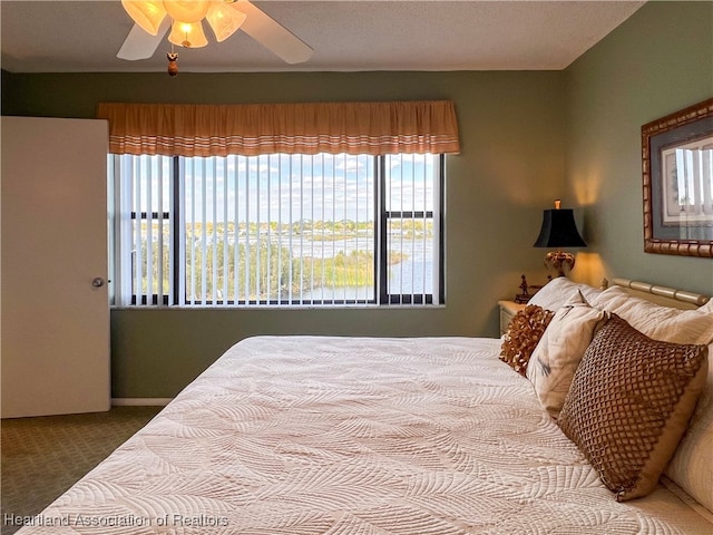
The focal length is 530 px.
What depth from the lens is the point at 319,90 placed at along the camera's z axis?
150 inches

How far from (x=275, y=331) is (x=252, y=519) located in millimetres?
2836

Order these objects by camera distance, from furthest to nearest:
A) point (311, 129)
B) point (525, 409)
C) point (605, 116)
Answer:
point (311, 129)
point (605, 116)
point (525, 409)

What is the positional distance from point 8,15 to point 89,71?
0.96 metres

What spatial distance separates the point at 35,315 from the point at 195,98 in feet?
6.14

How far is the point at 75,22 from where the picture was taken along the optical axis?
2967 mm

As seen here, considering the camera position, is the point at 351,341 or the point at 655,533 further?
the point at 351,341

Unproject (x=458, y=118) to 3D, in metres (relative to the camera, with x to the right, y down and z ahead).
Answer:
(0.73, -1.06, 3.81)

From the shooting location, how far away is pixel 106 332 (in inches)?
145

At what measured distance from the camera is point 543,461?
4.46 ft

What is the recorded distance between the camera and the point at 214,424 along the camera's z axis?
62.7 inches

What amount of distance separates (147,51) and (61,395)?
8.38 ft

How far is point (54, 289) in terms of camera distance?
365 centimetres

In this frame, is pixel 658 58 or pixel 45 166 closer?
pixel 658 58

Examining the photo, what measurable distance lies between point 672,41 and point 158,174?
10.6ft

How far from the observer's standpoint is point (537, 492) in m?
1.21

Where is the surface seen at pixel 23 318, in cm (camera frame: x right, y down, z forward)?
(-227, 35, 364)

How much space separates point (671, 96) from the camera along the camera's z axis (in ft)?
8.14

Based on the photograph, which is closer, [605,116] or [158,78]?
[605,116]

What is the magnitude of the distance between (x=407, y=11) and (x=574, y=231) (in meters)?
1.66

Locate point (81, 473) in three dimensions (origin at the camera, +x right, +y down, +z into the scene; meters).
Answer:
(-1.43, 1.07, 2.77)

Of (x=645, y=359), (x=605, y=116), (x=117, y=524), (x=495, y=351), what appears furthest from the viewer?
(x=605, y=116)

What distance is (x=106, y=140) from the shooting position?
3.67m
